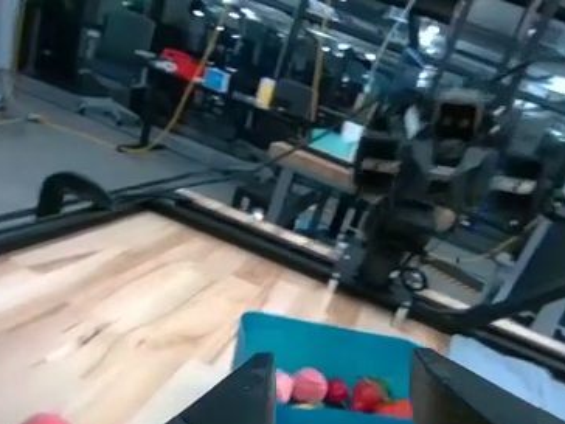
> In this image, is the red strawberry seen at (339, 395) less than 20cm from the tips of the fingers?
no
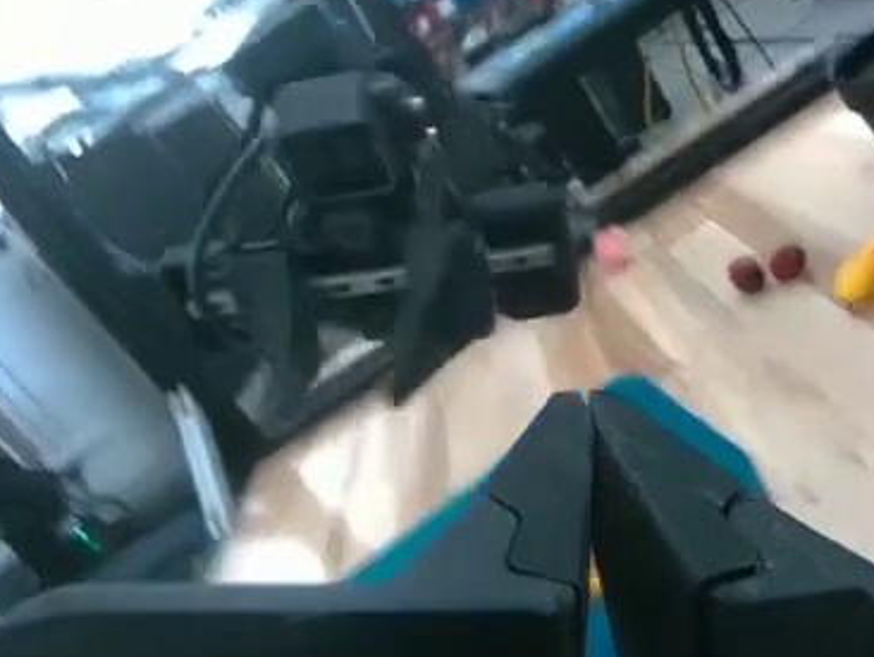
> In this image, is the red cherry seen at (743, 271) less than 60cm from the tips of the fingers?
yes
